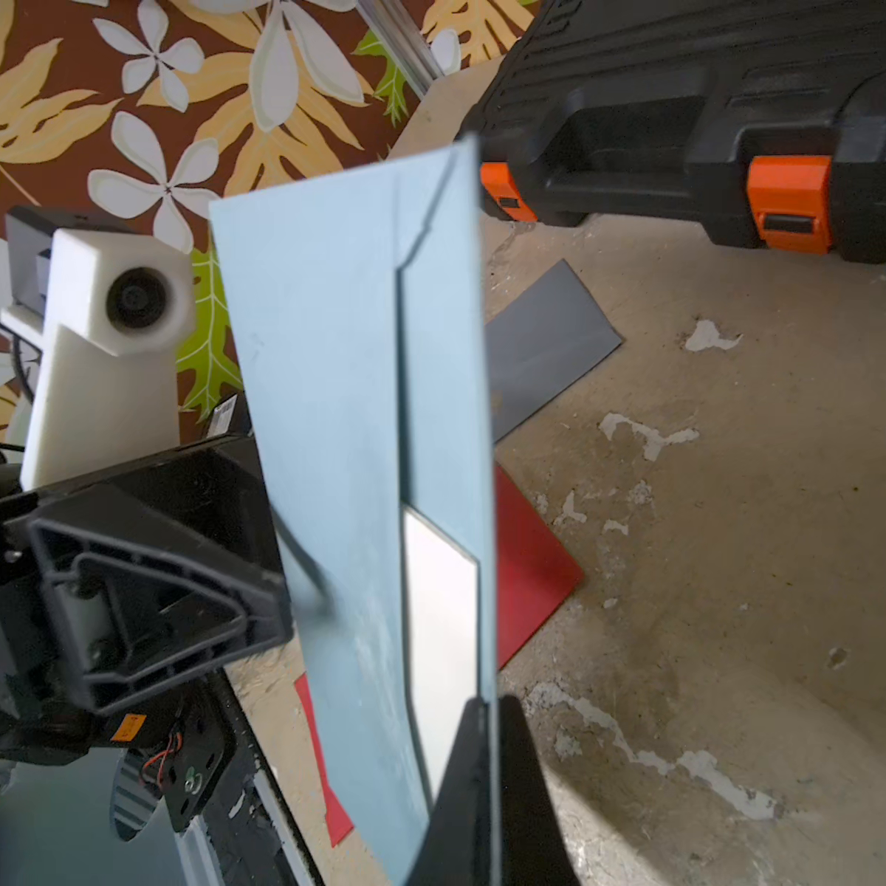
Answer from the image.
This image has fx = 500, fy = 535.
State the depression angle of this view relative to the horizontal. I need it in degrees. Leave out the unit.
41
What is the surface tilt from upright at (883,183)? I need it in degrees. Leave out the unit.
8
